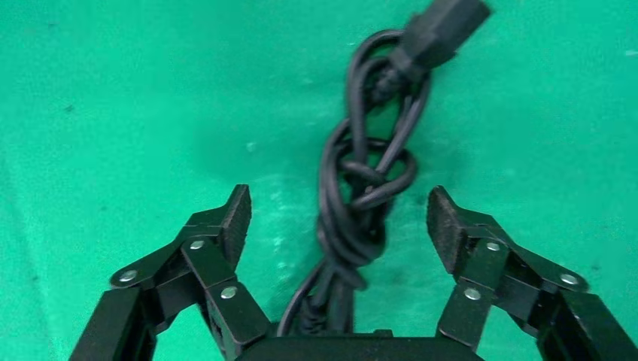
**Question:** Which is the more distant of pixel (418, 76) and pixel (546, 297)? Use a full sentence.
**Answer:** In terms of distance to the camera, between pixel (418, 76) and pixel (546, 297) the larger belongs to pixel (418, 76).

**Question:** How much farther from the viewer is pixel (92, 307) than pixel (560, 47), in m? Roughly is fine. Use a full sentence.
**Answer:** The distance from the camera to pixel (92, 307) exceeds that to pixel (560, 47) by 0.06 m.

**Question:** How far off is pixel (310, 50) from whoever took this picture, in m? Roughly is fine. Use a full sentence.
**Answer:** The z-distance from the camera to pixel (310, 50) is 0.17 m.

